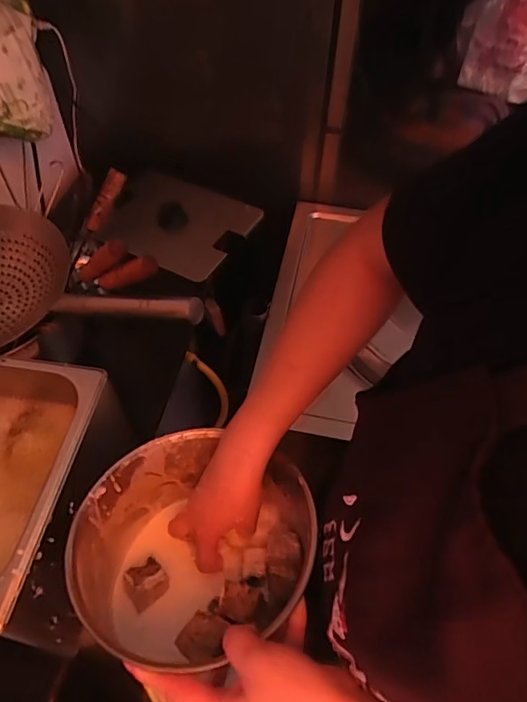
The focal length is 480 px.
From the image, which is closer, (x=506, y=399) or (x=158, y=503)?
(x=506, y=399)

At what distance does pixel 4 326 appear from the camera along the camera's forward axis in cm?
71.9

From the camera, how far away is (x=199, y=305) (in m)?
0.554

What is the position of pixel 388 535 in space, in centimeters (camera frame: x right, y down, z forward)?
(7.1, 10.4, 27.3)

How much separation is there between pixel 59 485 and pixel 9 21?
790 mm

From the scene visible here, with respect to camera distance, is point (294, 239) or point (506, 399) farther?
point (294, 239)

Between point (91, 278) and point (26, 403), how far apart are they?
0.174 meters

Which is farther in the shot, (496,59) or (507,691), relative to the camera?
(496,59)

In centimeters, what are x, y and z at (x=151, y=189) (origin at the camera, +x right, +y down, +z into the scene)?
(-26.2, -38.0, 113.1)

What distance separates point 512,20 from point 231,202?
90.3 centimetres

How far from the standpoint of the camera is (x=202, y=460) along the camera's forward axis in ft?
1.718

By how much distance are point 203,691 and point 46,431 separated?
0.342m

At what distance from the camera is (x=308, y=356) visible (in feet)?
1.387

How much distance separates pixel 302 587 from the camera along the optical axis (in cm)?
37.7

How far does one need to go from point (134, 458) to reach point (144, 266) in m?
0.227

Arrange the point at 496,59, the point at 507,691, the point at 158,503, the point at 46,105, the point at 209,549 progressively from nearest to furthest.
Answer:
the point at 507,691 → the point at 209,549 → the point at 158,503 → the point at 46,105 → the point at 496,59

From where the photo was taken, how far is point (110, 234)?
1.155m

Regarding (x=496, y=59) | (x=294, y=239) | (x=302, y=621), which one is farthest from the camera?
(x=496, y=59)

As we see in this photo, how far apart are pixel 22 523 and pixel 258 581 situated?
0.822ft

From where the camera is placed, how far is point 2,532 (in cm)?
49.8

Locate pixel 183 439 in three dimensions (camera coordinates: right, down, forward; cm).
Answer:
(-8.3, 9.1, 49.9)

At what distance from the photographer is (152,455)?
0.493 m

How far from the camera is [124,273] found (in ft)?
1.914
